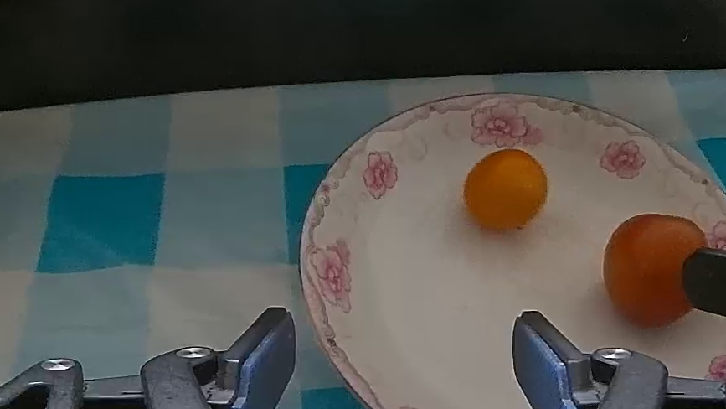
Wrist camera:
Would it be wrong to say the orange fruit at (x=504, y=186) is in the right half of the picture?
no

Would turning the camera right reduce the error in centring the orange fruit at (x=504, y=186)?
yes

